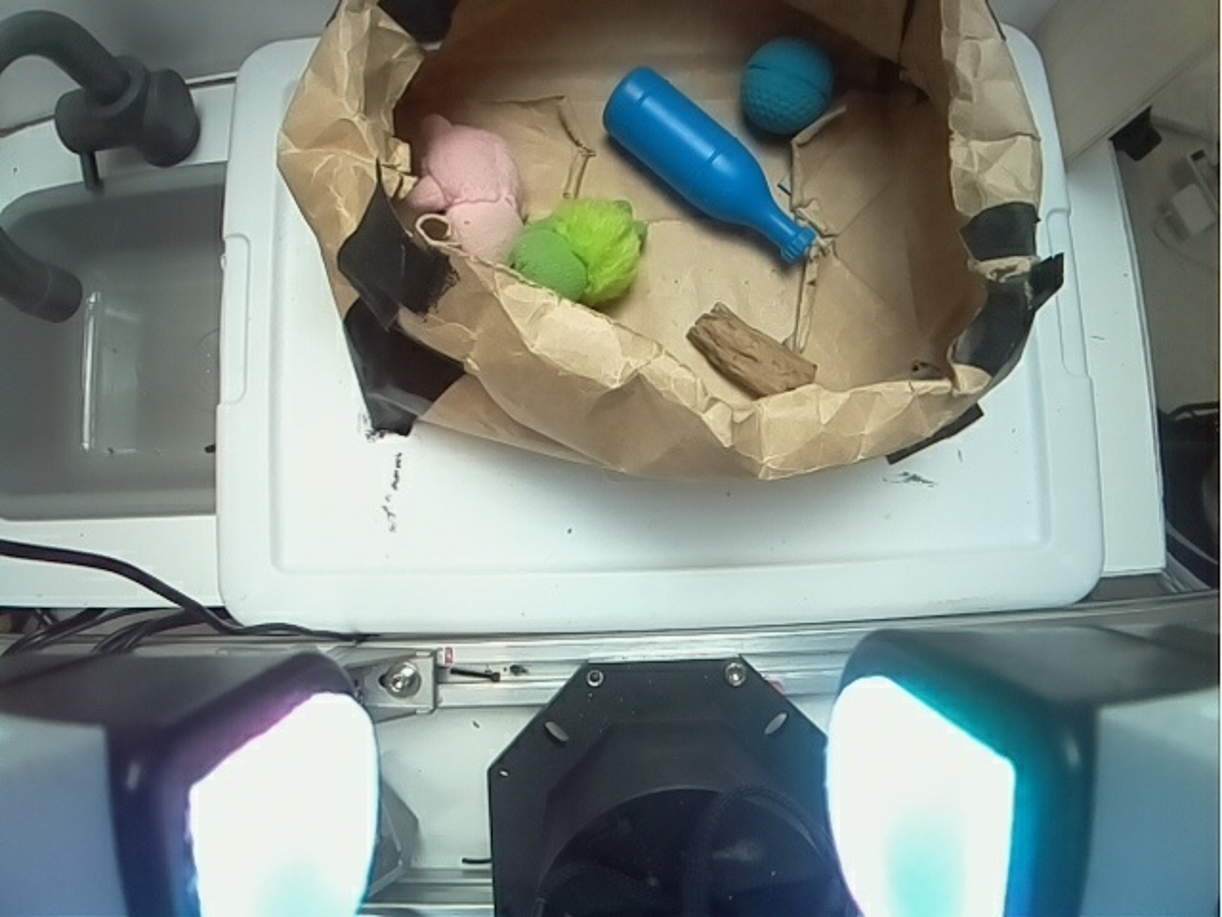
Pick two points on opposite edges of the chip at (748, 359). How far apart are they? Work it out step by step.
Actual size ~ 2.5 cm
Endpoints: (734, 383), (765, 334)
Apparent size = sqrt((765 - 734)**2 + (383 - 334)**2) = 58 px
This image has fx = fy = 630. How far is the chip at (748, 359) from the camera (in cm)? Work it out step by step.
Depth = focal length * actual size / apparent size = 630 * 2.5 / 58 = 27.2 cm
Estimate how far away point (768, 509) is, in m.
0.29
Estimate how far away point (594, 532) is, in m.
0.29
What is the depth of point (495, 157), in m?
0.28
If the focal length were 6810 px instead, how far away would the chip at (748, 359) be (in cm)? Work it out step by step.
Depth = focal length * actual size / apparent size = 6810 * 2.5 / 58 = 293.5 cm
